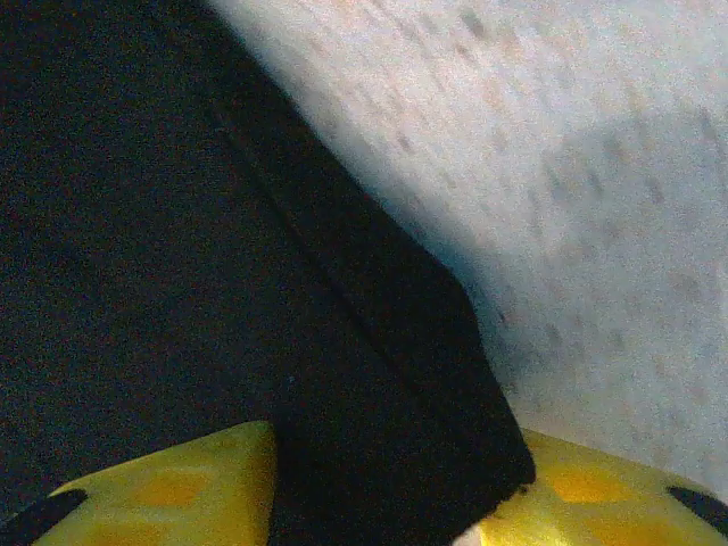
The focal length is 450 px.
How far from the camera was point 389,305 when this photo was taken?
0.281 ft

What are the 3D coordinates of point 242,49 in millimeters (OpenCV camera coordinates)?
(-29, -53, 103)

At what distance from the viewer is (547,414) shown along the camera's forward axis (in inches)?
3.50

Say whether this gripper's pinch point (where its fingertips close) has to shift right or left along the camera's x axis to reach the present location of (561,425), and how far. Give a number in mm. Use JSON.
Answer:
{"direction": "right", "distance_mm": 38}

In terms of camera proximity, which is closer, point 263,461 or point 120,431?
point 263,461

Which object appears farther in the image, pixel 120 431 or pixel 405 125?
pixel 120 431

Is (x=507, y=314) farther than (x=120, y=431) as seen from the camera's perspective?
No

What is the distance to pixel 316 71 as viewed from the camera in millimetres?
97

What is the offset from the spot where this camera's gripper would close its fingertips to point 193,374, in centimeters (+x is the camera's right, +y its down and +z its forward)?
(-4.4, -1.1, 1.7)

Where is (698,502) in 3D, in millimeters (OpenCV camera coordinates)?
(45, 30, 59)

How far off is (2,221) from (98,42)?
0.197 feet

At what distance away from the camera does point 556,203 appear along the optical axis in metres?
0.080

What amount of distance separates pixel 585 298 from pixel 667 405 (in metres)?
0.023

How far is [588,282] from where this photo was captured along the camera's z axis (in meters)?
0.080

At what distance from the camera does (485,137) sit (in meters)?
0.084

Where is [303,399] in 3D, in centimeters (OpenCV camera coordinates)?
(-1.3, 2.5, 9.2)

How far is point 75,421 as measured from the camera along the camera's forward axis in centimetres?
12.5

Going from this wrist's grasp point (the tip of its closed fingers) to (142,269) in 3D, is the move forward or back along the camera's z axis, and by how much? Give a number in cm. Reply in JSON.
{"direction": "forward", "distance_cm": 2.0}

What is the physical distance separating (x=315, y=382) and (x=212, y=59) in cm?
7.5

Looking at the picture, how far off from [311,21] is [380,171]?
3.6 centimetres

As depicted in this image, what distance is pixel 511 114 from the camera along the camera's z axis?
81mm

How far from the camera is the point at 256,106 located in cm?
9.7

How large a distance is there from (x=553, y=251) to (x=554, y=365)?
2.2 centimetres

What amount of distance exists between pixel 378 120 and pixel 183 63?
0.155ft

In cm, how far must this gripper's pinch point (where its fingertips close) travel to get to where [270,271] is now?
4.2
